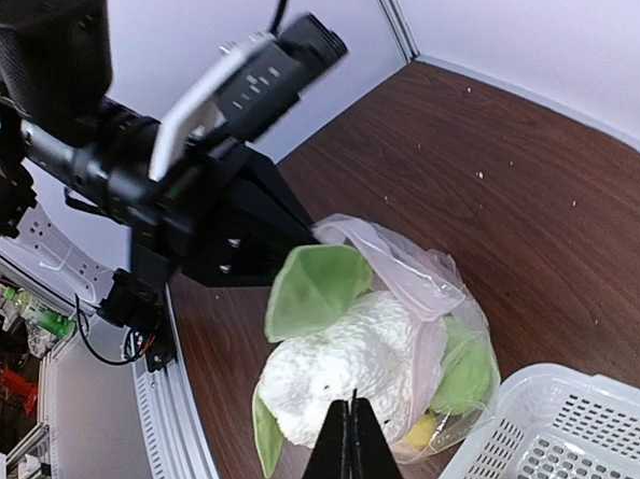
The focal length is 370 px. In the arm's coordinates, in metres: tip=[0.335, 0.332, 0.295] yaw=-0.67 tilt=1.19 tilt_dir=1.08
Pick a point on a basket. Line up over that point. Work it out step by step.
Basket: pixel (565, 425)
Where the gripper would land: (458, 453)
Gap right in the image ≈ 0.085 m
Gap up in the image ≈ 0.010 m
Image right, in the arm's axes = (cos(yaw), sin(yaw)) = (cos(-0.67), sin(-0.67)) = (0.784, -0.621)
Image up, in the arm's axes = (-sin(yaw), cos(yaw)) = (0.621, 0.784)
Move = gap right × image right + gap up × image up = 0.085 × (0.784, -0.621) + 0.010 × (0.621, 0.784) = (0.073, -0.045) m
New position = tip + move = (0.335, 0.332) + (0.073, -0.045) = (0.408, 0.287) m
Distance to move = √(0.073² + (-0.045)²) = 0.086 m
Already lined up (within 0.02 m)? 0.086 ≥ 0.02, so no
